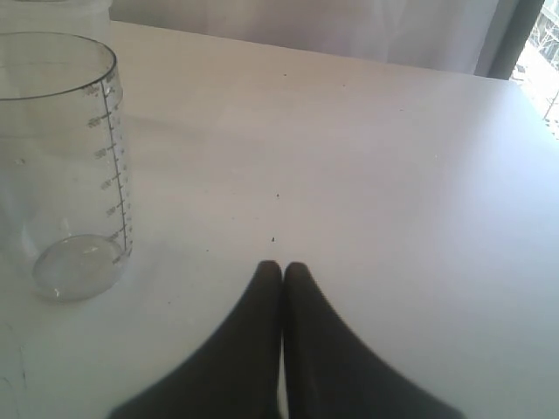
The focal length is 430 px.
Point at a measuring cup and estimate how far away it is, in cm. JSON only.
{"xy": [65, 192], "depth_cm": 21.5}
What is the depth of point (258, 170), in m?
0.387
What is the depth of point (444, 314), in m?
0.274
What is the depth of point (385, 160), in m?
0.425
